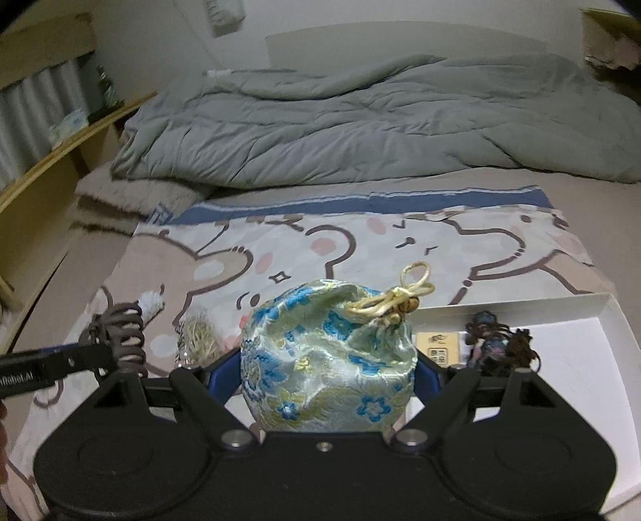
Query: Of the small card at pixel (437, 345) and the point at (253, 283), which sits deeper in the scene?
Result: The point at (253, 283)
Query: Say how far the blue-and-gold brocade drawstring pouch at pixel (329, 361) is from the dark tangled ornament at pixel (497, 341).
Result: 239 mm
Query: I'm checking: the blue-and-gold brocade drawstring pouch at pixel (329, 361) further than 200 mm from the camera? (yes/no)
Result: No
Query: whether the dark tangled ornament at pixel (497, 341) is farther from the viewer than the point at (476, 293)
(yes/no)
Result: No
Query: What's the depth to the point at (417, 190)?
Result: 618 mm
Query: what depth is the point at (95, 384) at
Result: 362 mm
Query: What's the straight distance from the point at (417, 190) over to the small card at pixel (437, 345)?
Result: 409 mm
